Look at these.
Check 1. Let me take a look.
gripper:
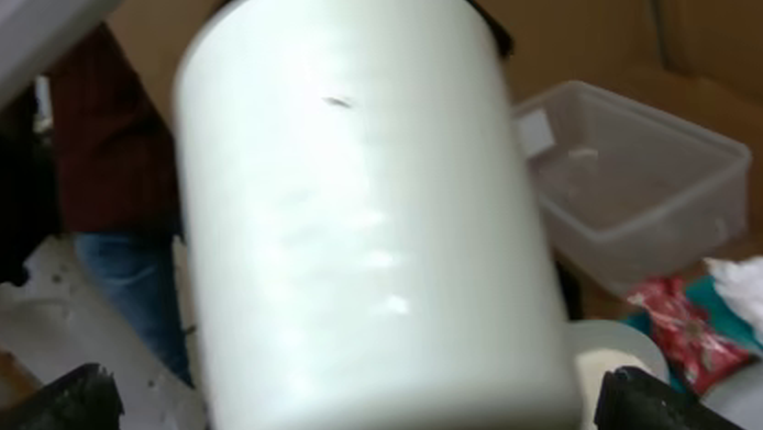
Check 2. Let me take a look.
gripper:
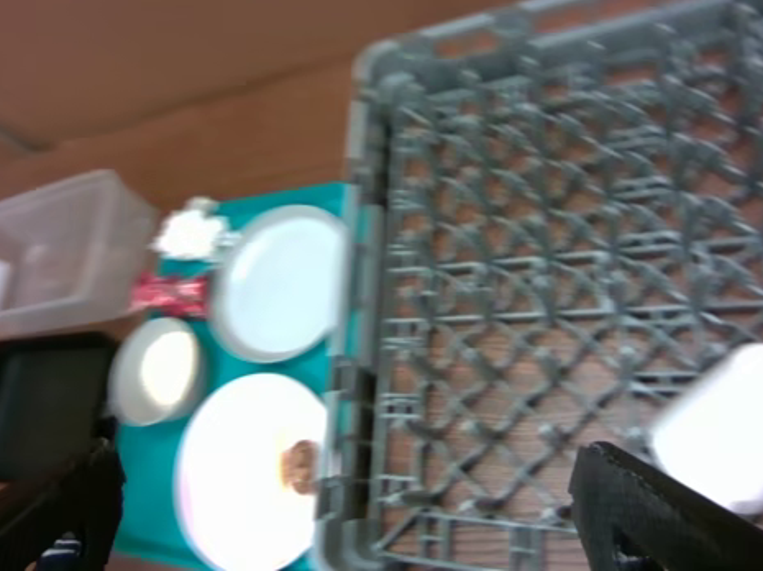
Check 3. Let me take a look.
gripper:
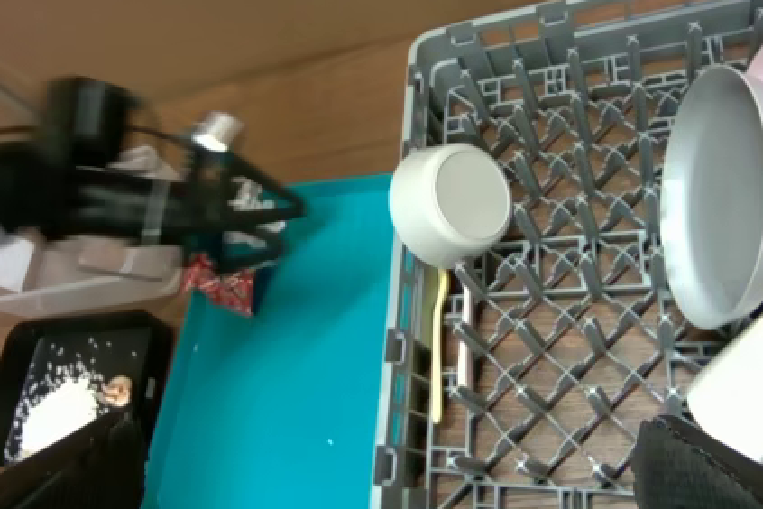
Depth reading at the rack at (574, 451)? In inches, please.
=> 19.1 inches
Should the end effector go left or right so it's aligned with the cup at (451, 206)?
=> Right
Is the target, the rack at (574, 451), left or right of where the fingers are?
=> Right
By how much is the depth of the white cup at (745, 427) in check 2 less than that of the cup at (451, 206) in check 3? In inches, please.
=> 8.1 inches
